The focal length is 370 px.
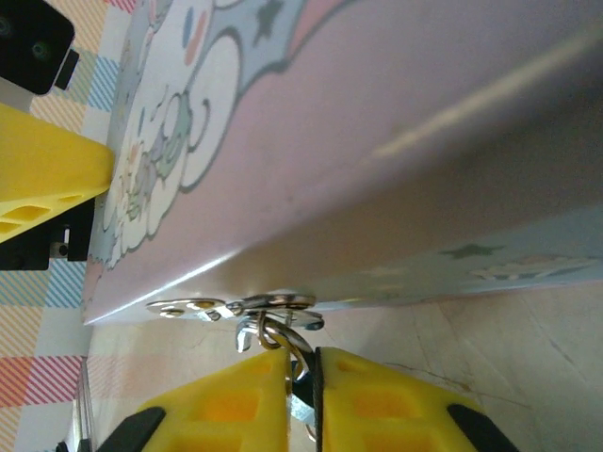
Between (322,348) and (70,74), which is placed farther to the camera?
(70,74)

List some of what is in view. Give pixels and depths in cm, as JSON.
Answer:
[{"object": "tiny dark padlock", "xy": [303, 375], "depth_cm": 9.3}]

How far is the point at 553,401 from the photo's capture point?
0.073 m

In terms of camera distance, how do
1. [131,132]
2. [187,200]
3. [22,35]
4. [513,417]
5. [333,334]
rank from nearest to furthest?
[187,200]
[513,417]
[131,132]
[333,334]
[22,35]

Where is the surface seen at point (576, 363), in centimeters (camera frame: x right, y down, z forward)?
(5.4, 2.6, 7.1)

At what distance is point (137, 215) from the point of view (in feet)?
0.260

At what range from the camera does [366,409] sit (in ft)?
0.237

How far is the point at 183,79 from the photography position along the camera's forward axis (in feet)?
0.215

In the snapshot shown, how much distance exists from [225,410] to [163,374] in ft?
0.760

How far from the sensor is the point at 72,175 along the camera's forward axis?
11.9 cm

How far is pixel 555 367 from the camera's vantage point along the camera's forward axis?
2.92 inches

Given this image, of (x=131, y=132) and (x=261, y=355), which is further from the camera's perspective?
(x=131, y=132)

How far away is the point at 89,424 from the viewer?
489 millimetres

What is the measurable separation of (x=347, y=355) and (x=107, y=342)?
0.500 meters

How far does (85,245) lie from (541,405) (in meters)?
0.199

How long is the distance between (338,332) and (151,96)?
0.093m

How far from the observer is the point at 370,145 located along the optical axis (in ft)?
0.089

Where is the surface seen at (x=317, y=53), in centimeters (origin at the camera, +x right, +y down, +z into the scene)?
(0.2, -1.5, 3.3)
